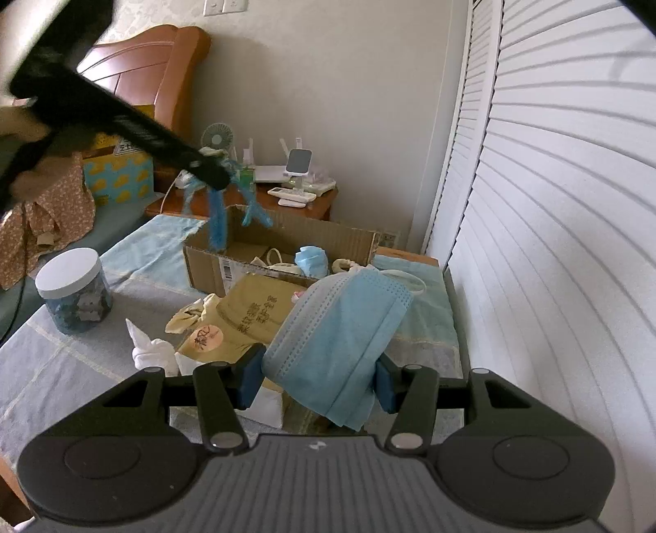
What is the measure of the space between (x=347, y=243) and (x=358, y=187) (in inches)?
25.35

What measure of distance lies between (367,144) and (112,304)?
2.841ft

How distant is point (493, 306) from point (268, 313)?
0.795 feet

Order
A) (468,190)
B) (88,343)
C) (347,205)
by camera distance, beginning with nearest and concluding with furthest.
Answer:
(88,343) < (468,190) < (347,205)

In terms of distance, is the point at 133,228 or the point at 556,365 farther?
the point at 133,228

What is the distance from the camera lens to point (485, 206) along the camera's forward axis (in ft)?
1.247

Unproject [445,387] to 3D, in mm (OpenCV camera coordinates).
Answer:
(41, 34, 88)

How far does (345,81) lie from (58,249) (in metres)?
0.971

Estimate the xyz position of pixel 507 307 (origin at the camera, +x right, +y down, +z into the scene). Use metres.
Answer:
(0.191, 0.026, 0.267)

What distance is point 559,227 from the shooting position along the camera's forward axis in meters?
0.191

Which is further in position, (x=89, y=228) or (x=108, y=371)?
(x=89, y=228)

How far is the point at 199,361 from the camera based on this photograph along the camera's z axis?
22.1 cm

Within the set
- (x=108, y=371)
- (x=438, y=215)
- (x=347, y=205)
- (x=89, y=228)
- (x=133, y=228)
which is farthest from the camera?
(x=347, y=205)

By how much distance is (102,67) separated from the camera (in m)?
0.801

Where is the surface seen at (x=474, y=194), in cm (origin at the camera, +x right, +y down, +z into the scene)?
(25.3, -14.3, 43.9)

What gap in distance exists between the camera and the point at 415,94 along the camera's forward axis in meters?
0.795

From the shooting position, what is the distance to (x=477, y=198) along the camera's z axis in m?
0.420

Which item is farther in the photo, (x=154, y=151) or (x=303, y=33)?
(x=303, y=33)

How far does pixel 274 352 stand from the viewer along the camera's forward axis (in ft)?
0.402

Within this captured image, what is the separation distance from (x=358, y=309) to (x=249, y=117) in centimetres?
103.5

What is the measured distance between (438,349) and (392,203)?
77.4 cm

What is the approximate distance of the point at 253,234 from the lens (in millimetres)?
465

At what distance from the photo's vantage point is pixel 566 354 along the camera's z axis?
156 mm
